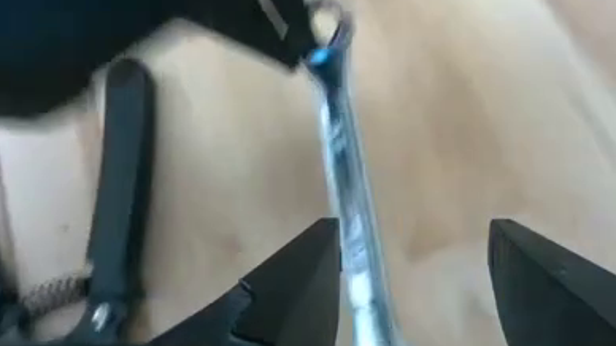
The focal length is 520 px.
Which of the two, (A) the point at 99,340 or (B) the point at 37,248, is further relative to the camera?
(B) the point at 37,248

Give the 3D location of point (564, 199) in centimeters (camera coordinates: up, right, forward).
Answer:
(-0.9, 8.3, 15.9)

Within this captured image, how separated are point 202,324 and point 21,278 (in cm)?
16.4

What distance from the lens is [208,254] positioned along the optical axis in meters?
0.184

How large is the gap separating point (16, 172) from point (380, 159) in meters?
0.145

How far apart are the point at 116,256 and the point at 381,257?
9.0 cm

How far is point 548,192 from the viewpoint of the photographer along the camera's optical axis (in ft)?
0.528

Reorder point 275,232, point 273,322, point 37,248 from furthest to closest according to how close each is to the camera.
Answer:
point 37,248 → point 275,232 → point 273,322

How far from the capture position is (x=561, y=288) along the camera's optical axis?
7.1cm

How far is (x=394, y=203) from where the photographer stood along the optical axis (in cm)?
17.3

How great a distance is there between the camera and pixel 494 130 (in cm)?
17.2

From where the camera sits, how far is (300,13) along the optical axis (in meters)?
0.143

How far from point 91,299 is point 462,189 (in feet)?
0.425

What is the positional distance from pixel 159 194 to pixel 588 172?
0.151 meters

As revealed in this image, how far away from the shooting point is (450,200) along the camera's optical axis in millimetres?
169

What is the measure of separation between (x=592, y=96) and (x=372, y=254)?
3.71 inches

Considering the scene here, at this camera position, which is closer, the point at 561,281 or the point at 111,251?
the point at 561,281

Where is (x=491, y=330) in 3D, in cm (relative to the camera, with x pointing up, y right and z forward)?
(-4.8, 5.6, 15.2)

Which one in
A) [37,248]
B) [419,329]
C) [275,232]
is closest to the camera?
[419,329]

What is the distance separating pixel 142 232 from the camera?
0.192 metres

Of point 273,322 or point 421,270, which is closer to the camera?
point 273,322

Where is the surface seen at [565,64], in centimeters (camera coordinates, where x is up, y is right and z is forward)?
(3.9, 9.3, 17.3)

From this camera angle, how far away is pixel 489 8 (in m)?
0.188
